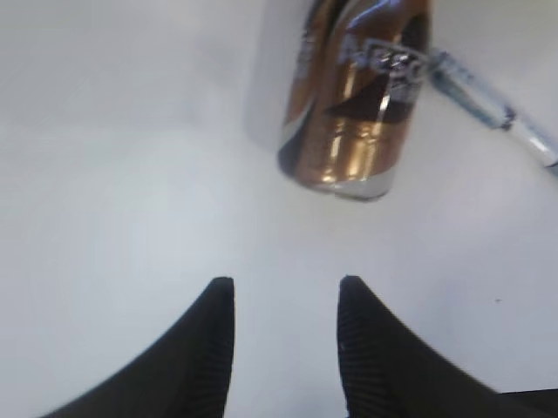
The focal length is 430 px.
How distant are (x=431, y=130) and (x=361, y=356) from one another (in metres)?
0.17

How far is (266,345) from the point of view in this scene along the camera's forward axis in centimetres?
27.7

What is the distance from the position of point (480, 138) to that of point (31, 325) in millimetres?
293

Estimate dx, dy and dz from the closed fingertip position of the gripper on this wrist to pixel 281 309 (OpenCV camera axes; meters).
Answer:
(-0.001, 0.041, 0.149)

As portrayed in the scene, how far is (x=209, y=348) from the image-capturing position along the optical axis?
3.36 inches

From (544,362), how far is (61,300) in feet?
1.01

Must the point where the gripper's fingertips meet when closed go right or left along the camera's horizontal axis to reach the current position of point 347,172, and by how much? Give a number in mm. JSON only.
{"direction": "right", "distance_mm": 27}

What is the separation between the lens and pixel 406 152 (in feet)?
0.79

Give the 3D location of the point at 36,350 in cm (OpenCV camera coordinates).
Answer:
(-15.8, 10.1, 28.1)

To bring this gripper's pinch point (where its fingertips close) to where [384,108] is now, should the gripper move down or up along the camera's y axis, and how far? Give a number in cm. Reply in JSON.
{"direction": "up", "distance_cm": 6.8}

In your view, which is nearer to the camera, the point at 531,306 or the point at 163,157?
the point at 163,157

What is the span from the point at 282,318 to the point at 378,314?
0.608ft

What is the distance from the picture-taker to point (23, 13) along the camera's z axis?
22.1cm

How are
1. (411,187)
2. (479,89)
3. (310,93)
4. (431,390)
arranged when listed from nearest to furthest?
1. (431,390)
2. (310,93)
3. (479,89)
4. (411,187)

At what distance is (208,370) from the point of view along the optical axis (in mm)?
84

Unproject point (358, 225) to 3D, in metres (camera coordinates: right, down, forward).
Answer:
(0.047, 0.018, 0.252)

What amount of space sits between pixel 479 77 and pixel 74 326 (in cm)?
28.1

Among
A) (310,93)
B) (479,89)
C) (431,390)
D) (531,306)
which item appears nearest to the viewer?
(431,390)

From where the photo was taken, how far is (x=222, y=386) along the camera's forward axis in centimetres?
10.1

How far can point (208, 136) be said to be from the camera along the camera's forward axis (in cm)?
23.8

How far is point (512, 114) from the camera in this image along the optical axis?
0.23 m

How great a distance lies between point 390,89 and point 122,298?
0.20 meters

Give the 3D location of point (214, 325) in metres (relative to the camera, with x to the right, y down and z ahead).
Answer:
(-0.014, 0.028, 0.090)

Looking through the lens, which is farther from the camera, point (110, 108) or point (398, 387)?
point (110, 108)

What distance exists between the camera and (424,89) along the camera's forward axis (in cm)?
23.0

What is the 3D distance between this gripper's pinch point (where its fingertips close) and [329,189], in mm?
79

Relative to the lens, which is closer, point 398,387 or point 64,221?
point 398,387
